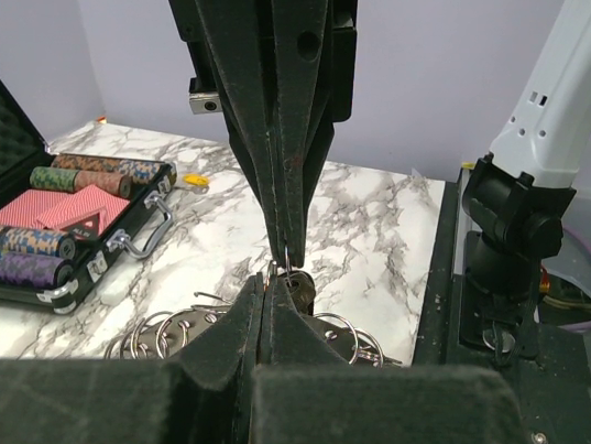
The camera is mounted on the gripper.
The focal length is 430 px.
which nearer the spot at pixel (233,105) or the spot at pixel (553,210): The spot at pixel (233,105).
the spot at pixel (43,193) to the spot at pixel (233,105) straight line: 21.5 inches.
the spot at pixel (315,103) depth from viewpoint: 6.6 inches.
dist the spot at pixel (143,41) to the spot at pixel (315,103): 30.2 inches.
